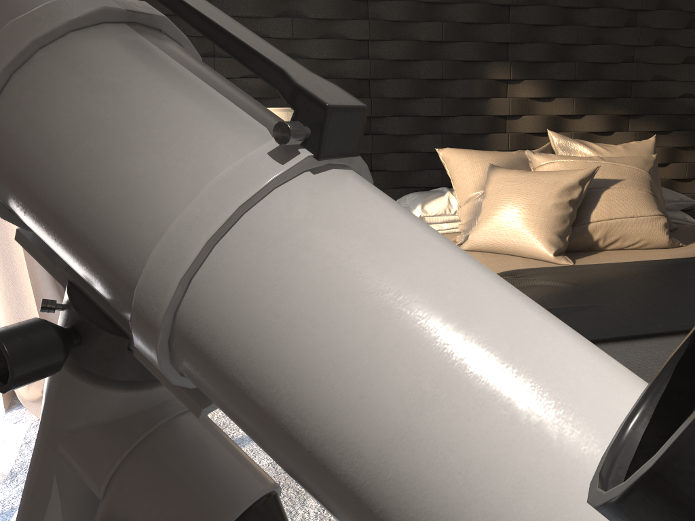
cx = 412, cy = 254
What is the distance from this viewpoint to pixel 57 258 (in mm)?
265

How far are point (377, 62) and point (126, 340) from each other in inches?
124

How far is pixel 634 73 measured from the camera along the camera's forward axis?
11.6 feet

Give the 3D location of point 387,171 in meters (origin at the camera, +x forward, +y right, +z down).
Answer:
(3.36, -0.15, -0.46)

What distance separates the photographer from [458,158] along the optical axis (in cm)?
292

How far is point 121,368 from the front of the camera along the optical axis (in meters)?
0.25

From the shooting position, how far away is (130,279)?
192 millimetres

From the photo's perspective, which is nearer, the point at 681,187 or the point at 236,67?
the point at 236,67

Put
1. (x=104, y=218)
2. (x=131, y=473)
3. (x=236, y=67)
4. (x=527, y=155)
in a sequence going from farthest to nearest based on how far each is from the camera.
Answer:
(x=236, y=67), (x=527, y=155), (x=131, y=473), (x=104, y=218)

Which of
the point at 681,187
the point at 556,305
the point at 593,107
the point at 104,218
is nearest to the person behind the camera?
the point at 104,218

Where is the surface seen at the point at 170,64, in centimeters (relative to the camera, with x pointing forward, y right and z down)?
(22, -9, -7)

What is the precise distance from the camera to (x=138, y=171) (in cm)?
19

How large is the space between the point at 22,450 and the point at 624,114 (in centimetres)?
346

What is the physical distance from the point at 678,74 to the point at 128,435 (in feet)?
13.0

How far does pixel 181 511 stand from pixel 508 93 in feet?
11.2

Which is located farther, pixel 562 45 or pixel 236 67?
pixel 562 45

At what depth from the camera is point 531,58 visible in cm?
339

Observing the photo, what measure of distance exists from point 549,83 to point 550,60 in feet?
0.42

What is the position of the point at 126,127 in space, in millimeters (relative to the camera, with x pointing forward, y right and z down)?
(197, -95, -42)

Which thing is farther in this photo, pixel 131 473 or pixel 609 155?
pixel 609 155

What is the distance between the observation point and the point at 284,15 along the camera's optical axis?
121 inches

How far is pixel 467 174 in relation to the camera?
2868mm

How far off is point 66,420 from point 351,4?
3179 millimetres
